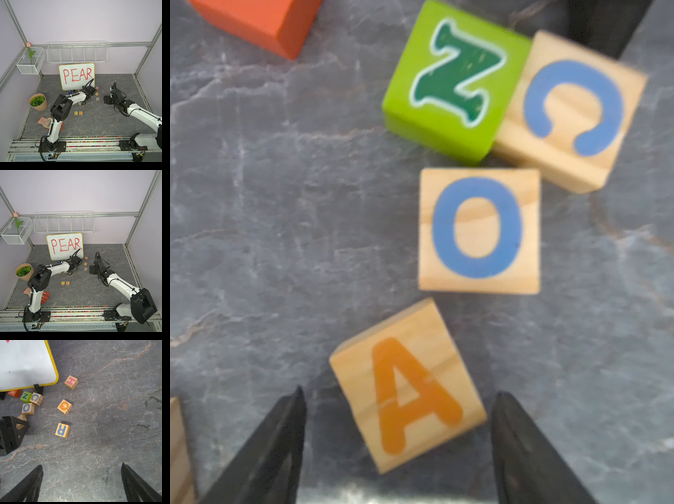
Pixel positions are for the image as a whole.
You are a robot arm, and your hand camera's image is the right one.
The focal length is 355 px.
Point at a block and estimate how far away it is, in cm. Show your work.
Position in the image: (406, 385)
Edges: (352, 411), (461, 358)
Span in the image = sqrt((461 - 352)^2 + (411 - 358)^2) = 121 px
Real span ≈ 3.1 cm
Depth = focal length * real span / span in the image = 355 * 3.1 / 121 = 9.1 cm
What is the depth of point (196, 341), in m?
0.11
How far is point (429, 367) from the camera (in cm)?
9.0
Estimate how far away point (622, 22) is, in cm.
8.8
